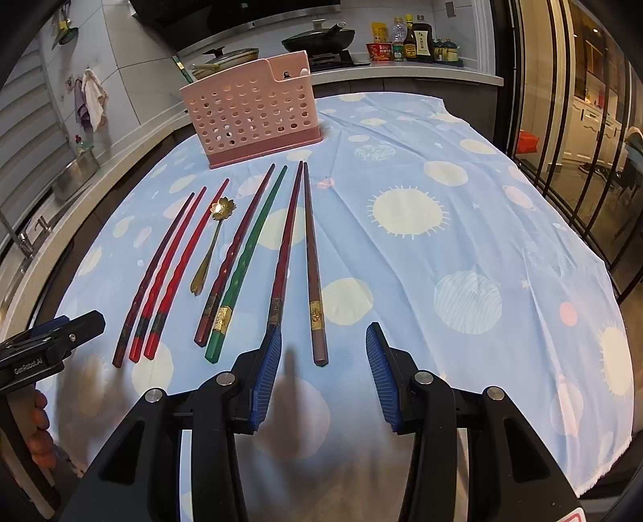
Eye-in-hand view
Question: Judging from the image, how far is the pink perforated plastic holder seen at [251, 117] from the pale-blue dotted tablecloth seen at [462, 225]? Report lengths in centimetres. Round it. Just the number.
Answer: 30

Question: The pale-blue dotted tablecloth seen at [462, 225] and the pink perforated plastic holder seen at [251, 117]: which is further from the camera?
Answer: pink perforated plastic holder

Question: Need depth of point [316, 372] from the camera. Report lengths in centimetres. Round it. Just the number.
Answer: 13

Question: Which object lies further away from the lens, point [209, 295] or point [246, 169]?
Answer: point [246, 169]

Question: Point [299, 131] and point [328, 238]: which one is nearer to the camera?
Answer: point [328, 238]

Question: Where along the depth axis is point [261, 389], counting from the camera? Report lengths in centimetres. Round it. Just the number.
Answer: 8

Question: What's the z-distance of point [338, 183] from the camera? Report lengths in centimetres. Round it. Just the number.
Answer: 25

